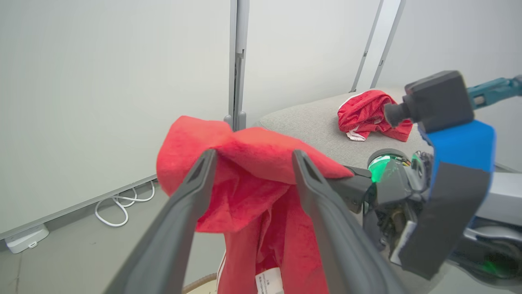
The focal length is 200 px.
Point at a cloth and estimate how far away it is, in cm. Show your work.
Position in the image: (361, 110)
Edge pixels: (374, 131), (375, 90)
Span in the image = sqrt((375 - 374)**2 + (131 - 90)**2) = 41 px
Real span ~ 10.1 cm
Depth = focal length * real span / span in the image = 200 * 10.1 / 41 = 49.3 cm
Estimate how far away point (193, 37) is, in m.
0.616
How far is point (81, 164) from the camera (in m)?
0.554
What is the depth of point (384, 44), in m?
1.275
